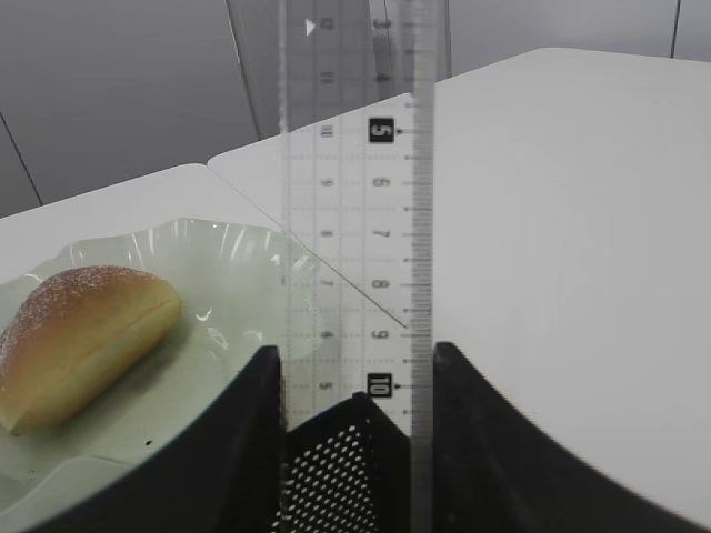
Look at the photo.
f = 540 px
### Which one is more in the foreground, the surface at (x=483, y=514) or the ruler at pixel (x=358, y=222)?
the surface at (x=483, y=514)

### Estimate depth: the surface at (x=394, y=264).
111 mm

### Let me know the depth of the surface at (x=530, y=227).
423 mm

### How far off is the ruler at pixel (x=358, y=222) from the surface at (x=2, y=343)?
254 mm

